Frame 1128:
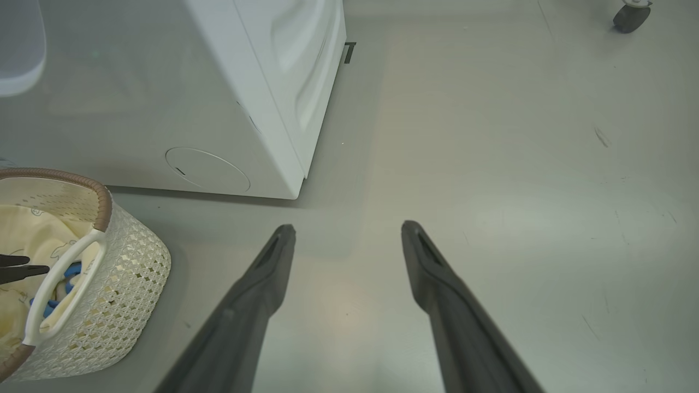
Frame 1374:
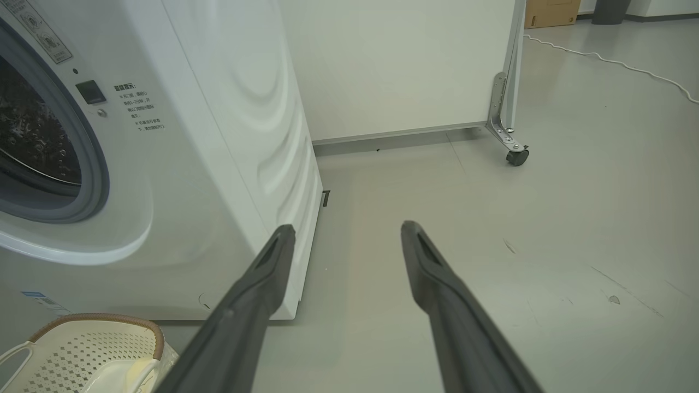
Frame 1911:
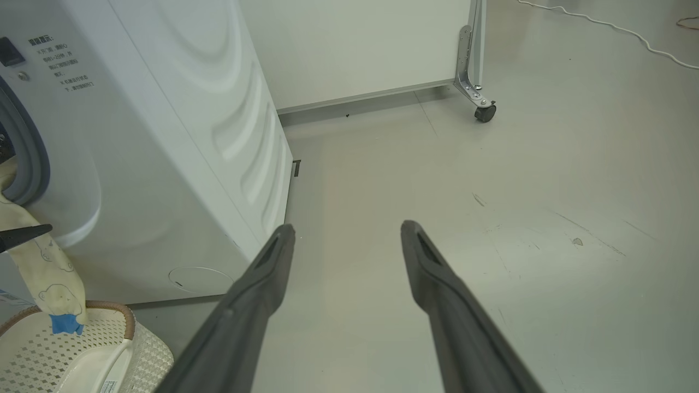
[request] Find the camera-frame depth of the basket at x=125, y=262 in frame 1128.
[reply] approximately 0.299m
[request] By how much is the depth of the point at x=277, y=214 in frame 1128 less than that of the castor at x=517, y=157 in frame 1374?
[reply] 0.415m
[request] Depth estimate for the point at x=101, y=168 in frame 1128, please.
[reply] approximately 0.394m
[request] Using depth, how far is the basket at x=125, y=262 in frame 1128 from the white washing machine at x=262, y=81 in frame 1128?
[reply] approximately 0.259m
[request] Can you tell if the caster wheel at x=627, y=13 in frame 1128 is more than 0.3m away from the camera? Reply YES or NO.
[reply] YES
